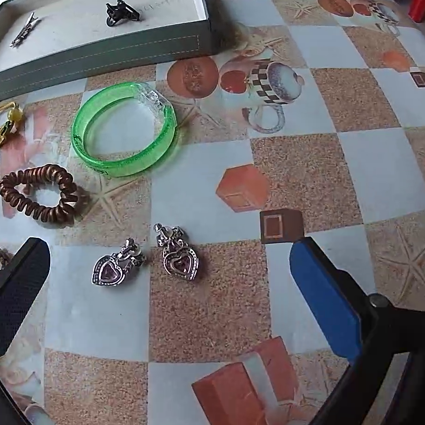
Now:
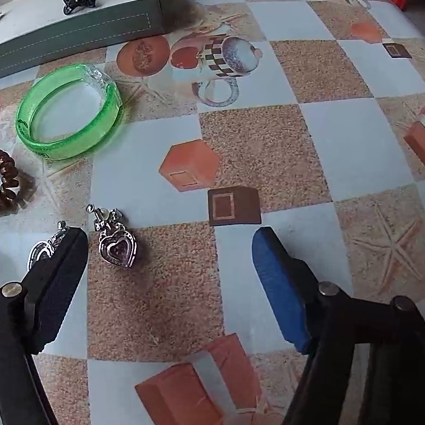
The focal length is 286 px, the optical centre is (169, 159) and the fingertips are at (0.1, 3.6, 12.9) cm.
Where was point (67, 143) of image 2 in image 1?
[128, 162]
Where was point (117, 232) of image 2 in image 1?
[181, 248]
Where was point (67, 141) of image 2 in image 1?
[128, 160]
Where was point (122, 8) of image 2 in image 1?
[174, 28]
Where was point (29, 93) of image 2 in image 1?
[81, 107]
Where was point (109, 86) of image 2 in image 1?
[167, 108]
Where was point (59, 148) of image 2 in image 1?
[120, 167]
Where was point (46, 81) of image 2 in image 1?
[98, 97]
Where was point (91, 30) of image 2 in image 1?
[141, 48]
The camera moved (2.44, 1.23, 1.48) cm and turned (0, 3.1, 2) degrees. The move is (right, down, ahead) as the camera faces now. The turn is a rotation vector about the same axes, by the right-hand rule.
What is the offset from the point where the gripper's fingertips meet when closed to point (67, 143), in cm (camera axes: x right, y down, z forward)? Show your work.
In image 1: (128, 162)
Lens distortion: too large to triangulate
Depth ≈ 15.5 cm
Right of the camera ≈ -5.7 cm
Down from the camera ≈ -0.9 cm
Offset = (right, down, depth) − fingertips = (-5.7, -0.9, 15.5) − (0.1, 3.6, 12.9) = (-5.8, -4.5, 2.6) cm
If I closed now, would that point be between the fingertips? no
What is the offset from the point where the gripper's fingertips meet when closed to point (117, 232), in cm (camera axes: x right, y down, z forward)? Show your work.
In image 1: (181, 248)
Lens distortion: small
Corrected for the turn = (181, 248) rotated by (0, -3.1, -2) degrees = (169, 248)
Disparity in x = 169 − 117 = 52 px
Pixels from centre = 169 − 169 = 0 px
Depth = (focal length × move right − pixels from centre × move ahead) ÷ disparity = (286 × 2.44 − 0 × 1.48) ÷ 52 = (697.84 − 0) ÷ 52 = 697.84 ÷ 52 = 13.4 cm
Right of the camera ≈ -2.5 cm
Down from the camera ≈ 3.6 cm
Offset = (right, down, depth) − fingertips = (-2.5, 3.6, 13.4) − (0.1, 3.6, 12.9) = (-2.6, 0.0, 0.5) cm
If I closed now, would that point be between the fingertips? maybe
